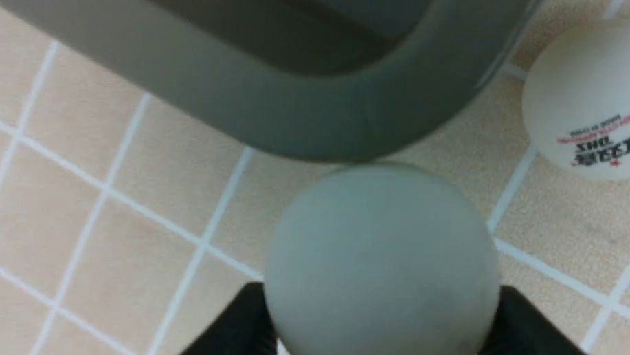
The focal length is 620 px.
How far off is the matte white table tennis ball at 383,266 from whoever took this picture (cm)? 10 cm
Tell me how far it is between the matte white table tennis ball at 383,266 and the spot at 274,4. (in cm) 10 cm
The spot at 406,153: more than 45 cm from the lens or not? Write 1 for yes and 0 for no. 0
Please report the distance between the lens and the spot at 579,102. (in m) 0.14 m
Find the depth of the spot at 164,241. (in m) 0.21 m
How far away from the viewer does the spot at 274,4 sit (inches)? 7 in
